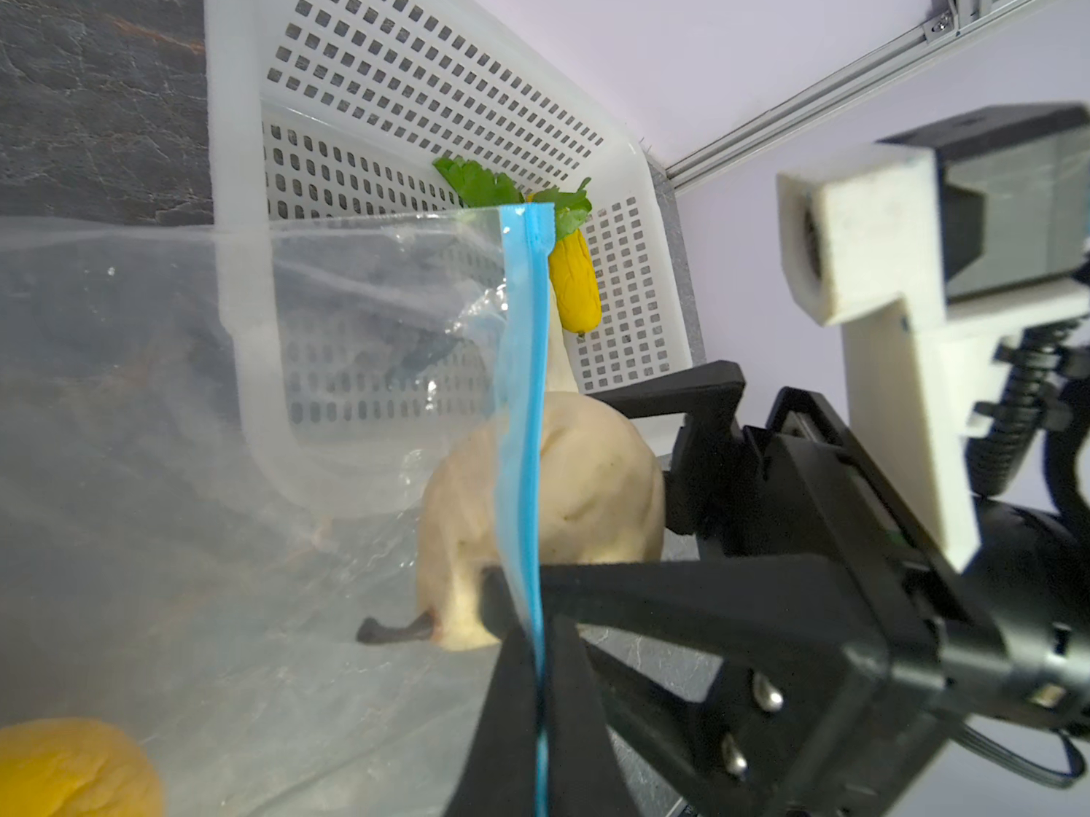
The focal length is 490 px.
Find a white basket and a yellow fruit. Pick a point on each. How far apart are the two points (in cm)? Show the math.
White basket: at (367, 74), depth ≈ 30.3 cm
Yellow fruit: at (571, 265), depth ≈ 42.1 cm
Difference across the image ≈ 16.1 cm
Depth difference = 42.1 - 30.3 = 11.8 cm
Total distance = √(difference across the image² + depth difference²) = √(16.1² + 11.8²) = 20.0 cm
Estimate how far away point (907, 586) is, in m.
0.105
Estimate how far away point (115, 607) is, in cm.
20.0
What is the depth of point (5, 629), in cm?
17.7
